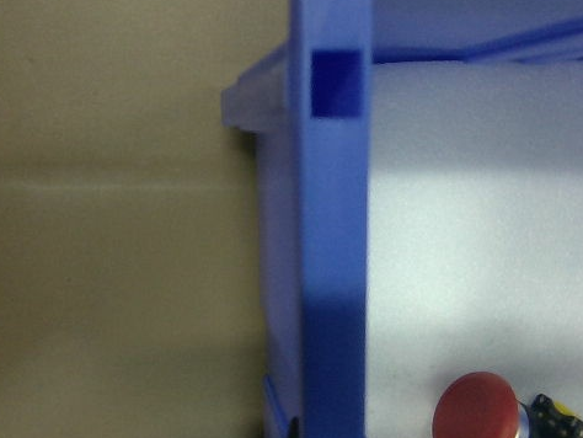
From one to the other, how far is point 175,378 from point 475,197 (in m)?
0.16

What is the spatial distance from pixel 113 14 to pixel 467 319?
0.20m

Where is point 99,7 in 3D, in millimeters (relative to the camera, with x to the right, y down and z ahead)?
(-75, -82, 223)

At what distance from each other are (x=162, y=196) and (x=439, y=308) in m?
0.13

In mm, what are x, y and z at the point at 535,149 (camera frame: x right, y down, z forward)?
(107, -30, 252)

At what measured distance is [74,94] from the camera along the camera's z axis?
0.23m

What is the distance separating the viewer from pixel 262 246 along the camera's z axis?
0.807 ft

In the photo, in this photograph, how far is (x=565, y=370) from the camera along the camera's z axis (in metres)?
0.26

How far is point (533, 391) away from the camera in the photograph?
0.859ft

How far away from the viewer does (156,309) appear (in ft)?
0.81

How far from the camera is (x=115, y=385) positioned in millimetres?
249

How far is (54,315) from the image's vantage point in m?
0.24

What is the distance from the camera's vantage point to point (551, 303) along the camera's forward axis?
0.874 ft

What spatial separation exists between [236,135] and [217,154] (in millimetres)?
11

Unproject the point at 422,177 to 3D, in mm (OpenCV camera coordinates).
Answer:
(56, -18, 247)

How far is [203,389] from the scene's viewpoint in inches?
10.05

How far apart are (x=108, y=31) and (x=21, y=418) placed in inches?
6.69

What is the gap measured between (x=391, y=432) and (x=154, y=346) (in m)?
0.12
